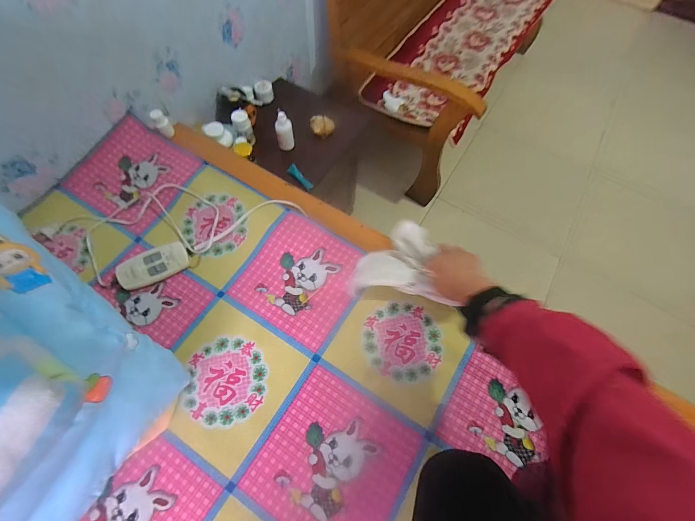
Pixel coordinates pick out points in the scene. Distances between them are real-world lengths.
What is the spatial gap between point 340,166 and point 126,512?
1.04 metres

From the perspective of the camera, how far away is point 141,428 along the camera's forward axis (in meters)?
0.44

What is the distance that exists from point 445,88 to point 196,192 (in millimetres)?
777

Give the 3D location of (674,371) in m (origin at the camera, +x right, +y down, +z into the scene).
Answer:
(1.465, 0.495, 1.454)

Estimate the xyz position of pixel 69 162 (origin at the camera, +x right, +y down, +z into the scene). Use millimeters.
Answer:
(-544, -191, 634)

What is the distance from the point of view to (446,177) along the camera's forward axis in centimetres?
156.8

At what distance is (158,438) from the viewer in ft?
1.62

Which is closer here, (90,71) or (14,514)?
(14,514)

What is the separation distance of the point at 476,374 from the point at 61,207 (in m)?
0.85

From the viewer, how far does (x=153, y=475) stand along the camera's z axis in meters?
0.47

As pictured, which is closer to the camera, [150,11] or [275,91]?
[150,11]

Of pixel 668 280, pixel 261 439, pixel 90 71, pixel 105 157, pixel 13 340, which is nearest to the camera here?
pixel 13 340

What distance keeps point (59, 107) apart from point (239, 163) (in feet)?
1.03

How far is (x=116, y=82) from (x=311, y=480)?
0.80m

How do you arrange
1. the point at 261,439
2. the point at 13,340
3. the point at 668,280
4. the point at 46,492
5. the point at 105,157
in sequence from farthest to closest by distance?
1. the point at 668,280
2. the point at 105,157
3. the point at 261,439
4. the point at 46,492
5. the point at 13,340

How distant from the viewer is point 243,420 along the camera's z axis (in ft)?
1.69

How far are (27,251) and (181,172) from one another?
13.46 inches

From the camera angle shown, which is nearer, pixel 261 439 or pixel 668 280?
pixel 261 439

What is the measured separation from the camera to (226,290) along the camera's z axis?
1.992ft

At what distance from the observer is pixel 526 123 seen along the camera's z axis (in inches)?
72.61

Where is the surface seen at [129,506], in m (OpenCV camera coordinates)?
(-0.307, 0.347, 0.457)

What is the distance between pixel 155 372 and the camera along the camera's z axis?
0.44 metres

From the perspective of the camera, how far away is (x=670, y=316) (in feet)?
4.66
